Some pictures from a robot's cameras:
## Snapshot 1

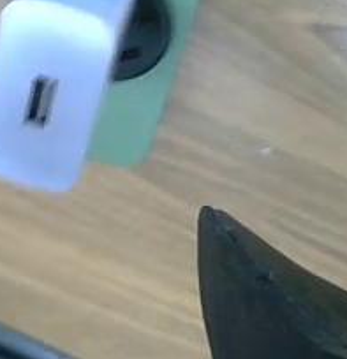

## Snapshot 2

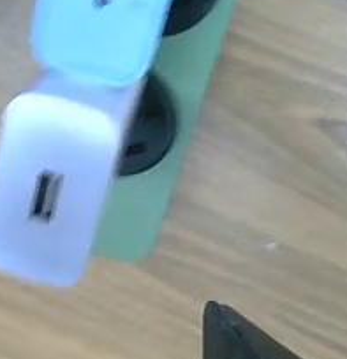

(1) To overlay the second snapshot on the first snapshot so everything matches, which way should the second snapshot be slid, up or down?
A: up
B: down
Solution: A
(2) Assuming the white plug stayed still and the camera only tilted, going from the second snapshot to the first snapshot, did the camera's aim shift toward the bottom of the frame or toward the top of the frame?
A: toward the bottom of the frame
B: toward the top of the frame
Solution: A
